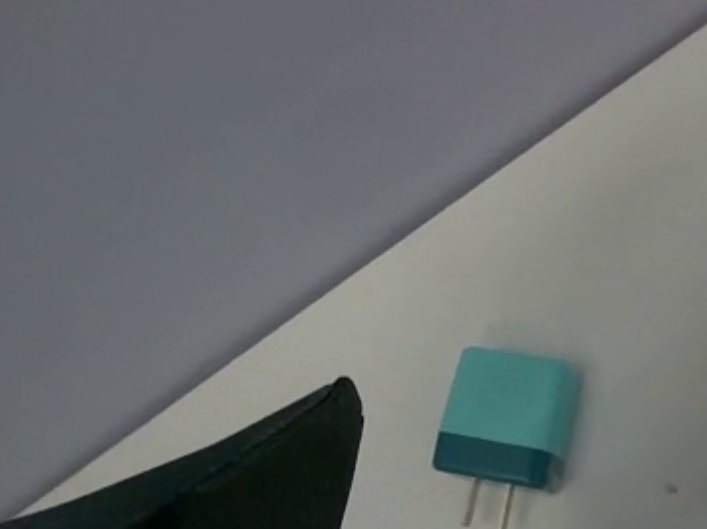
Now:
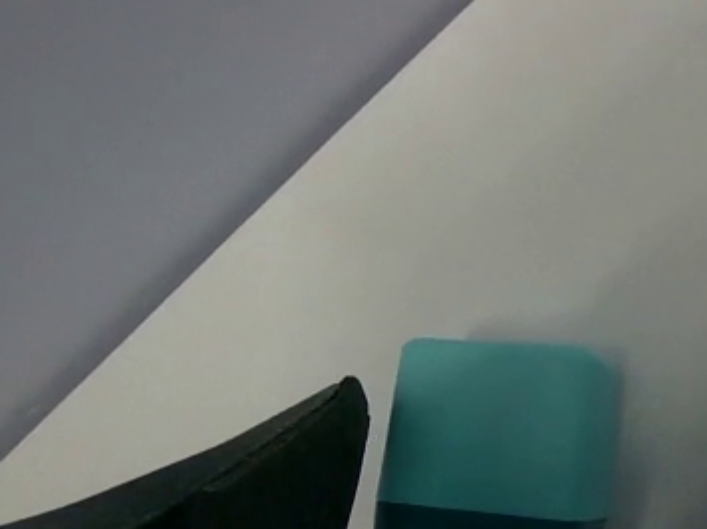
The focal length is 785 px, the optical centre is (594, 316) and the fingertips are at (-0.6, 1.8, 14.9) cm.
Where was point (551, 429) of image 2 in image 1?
[541, 401]
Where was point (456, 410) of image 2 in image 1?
[489, 385]
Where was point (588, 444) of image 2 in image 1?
[560, 412]
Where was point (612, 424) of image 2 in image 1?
[575, 406]
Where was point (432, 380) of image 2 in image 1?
[477, 368]
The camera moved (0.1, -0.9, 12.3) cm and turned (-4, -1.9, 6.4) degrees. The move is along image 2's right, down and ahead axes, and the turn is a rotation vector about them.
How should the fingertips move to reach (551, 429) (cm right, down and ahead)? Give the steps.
Match in image 1: (541, 401)
Lens distortion: small
Without the rotation = (541, 401) rotated by (4, 1.9, -6.4) degrees = (574, 350)
Disparity in y = 350 - 429 = -79 px
Pixels from centre = 350 - 316 = 34 px
Depth = (focal length * move down - pixels from centre * move ahead) / disparity = (785 * (-0.9) - 34 * 12.3) / (-79) = (-706.5 - 418.2) / (-79) = -1124.7 / (-79) = 14.2 cm
Right of the camera = (x - centre x) * depth / focal length = (551 - 594) * 14.2 / 785 = -0.8 cm
Down from the camera = (y - centre y) * depth / focal length = (429 - 316) * 14.2 / 785 = 2.0 cm
Offset = (right, down, depth) - fingertips = (-0.8, 2.0, 14.2) - (-0.6, 1.8, 14.9) = (-0.2, 0.2, -0.7) cm
Between the fingers? yes
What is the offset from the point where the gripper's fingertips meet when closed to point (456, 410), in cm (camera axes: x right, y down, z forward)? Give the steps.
Match in image 1: (489, 385)
Lens distortion: small
Without the rotation = (489, 385) rotated by (4, 1.9, -6.4) degrees = (521, 340)
Disparity in y = 340 - 410 = -70 px
Pixels from centre = 340 - 316 = 24 px
Depth = (focal length * move down - pixels from centre * move ahead) / disparity = (785 * (-0.9) - 24 * 12.3) / (-70) = (-706.5 - 295.2) / (-70) = -1001.7 / (-70) = 14.3 cm
Right of the camera = (x - centre x) * depth / focal length = (456 - 594) * 14.3 / 785 = -2.5 cm
Down from the camera = (y - centre y) * depth / focal length = (410 - 316) * 14.3 / 785 = 1.7 cm
Offset = (right, down, depth) - fingertips = (-2.5, 1.7, 14.3) - (-0.6, 1.8, 14.9) = (-1.9, -0.1, -0.6) cm
Between the fingers? yes
